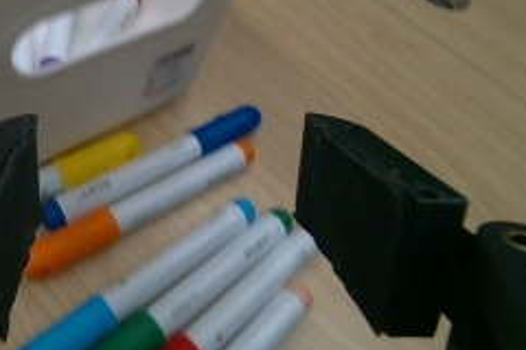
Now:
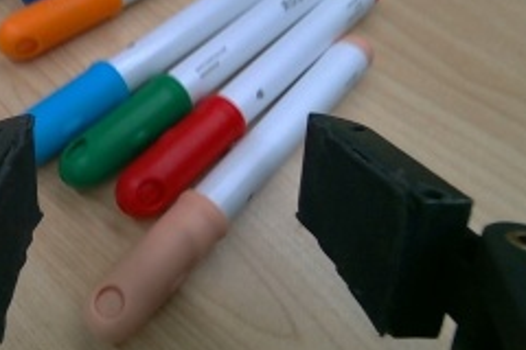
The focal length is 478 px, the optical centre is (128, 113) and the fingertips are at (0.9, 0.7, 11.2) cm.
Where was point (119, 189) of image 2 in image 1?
out of view
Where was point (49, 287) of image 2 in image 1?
out of view
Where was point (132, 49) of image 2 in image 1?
[123, 285]
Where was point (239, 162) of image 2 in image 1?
out of view
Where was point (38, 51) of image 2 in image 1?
[51, 273]
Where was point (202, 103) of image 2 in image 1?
[173, 341]
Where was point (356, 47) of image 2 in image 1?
[297, 296]
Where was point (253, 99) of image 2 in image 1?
[213, 341]
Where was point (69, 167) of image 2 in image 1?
out of view
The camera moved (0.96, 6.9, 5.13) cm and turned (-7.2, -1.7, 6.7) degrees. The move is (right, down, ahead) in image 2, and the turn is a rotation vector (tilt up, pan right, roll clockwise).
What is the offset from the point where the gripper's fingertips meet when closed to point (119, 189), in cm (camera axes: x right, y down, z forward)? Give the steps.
Match in image 1: out of view, so can't triangulate
Estimated depth ≈ 14.0 cm
Right of the camera = (x − centre x) × depth ÷ focal length = (119 − 128) × 14.0 ÷ 478 = -0.3 cm
Down from the camera = (y − centre y) × depth ÷ focal length = (189 − 113) × 14.0 ÷ 478 = 2.2 cm
Offset = (right, down, depth) − fingertips = (-0.3, 2.2, 14.0) − (0.9, 0.7, 11.2) = (-1.2, 1.5, 2.8) cm
Between the fingers? no
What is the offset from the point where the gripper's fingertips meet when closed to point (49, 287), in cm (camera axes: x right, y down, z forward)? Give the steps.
Match in image 1: out of view, so can't triangulate
Estimated depth ≈ 13.9 cm
Right of the camera = (x − centre x) × depth ÷ focal length = (49 − 128) × 13.9 ÷ 478 = -2.3 cm
Down from the camera = (y − centre y) × depth ÷ focal length = (287 − 113) × 13.9 ÷ 478 = 5.1 cm
Offset = (right, down, depth) − fingertips = (-2.3, 5.1, 13.9) − (0.9, 0.7, 11.2) = (-3.2, 4.4, 2.7) cm
Between the fingers? no
